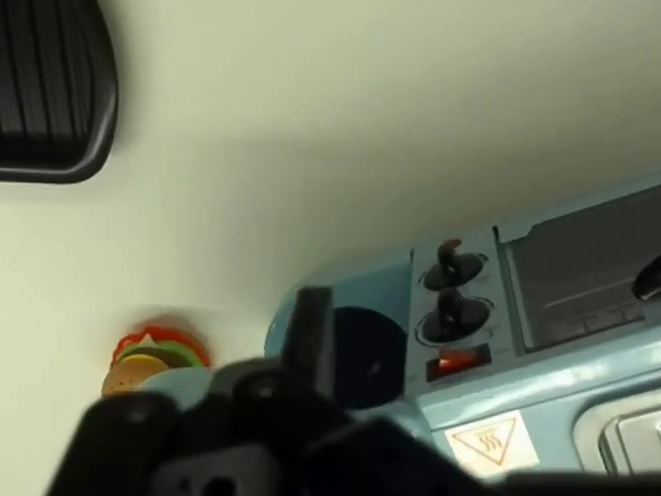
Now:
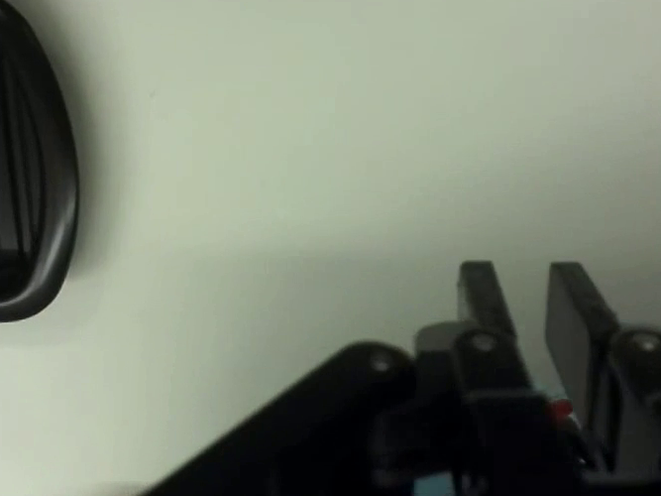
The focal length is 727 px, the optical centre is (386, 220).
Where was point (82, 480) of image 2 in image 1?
[121, 302]
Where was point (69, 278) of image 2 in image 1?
[112, 153]
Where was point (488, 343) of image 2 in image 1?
on the gripper
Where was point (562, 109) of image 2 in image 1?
[461, 36]
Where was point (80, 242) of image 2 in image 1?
[119, 128]
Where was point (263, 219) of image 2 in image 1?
[249, 113]
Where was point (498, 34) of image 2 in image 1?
out of view
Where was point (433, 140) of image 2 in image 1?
[370, 57]
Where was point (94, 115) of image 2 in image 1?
[126, 35]
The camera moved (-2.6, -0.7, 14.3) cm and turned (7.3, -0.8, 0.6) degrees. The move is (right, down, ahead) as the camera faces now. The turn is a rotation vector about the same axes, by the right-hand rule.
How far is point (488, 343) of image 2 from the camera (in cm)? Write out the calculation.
Match in image 1: it moves with the camera, so can't triangulate
Estimated depth ~ 12.7 cm
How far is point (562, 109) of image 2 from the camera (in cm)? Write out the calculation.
Match in image 1: (461, 36)
Lens distortion: small
Without the rotation = (461, 36) rotated by (-7.3, 0.8, -0.6) degrees = (468, 131)
Shift in x = 468 - 562 = -94 px
Pixels from centre = 468 - 386 = 82 px
Depth = (focal length * move right - pixels from centre * move ahead) / shift = (727 * (-2.6) - 82 * 14.3) / (-94) = (-1890.2 - 1172.6) / (-94) = -3062.8 / (-94) = 32.6 cm
